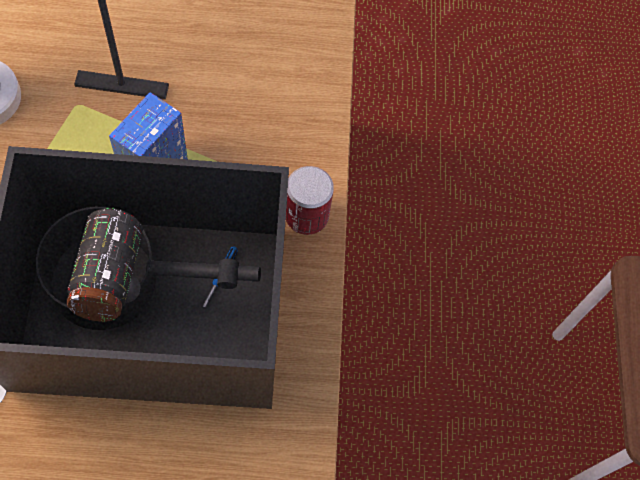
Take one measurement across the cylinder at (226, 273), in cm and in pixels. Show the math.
Real span ≈ 4.2 cm
Edges: (226, 288), (228, 259)
Span in the image = √((228 − 226)² + (288 − 259)²) = 29 px
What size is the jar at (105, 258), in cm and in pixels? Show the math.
Real span ≈ 15.7 cm
Edges: (90, 319), (118, 210)
Span in the image = √((118 − 90)² + (319 − 210)²) = 113 px
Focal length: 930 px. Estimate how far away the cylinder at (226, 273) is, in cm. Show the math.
Distance = focal length × real span / span in the image = 930 × 4.2 / 29 = 134.7 cm
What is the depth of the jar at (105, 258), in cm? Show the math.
Distance = focal length × real span / span in the image = 930 × 15.7 / 113 = 129.2 cm
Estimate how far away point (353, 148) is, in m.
2.538
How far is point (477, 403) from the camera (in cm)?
227.0
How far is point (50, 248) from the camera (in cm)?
142.8
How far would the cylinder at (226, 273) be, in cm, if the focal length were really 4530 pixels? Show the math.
Distance = focal length × real span / span in the image = 4530 × 4.2 / 29 = 656.1 cm
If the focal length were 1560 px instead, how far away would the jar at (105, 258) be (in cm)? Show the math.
Distance = focal length × real span / span in the image = 1560 × 15.7 / 113 = 216.7 cm
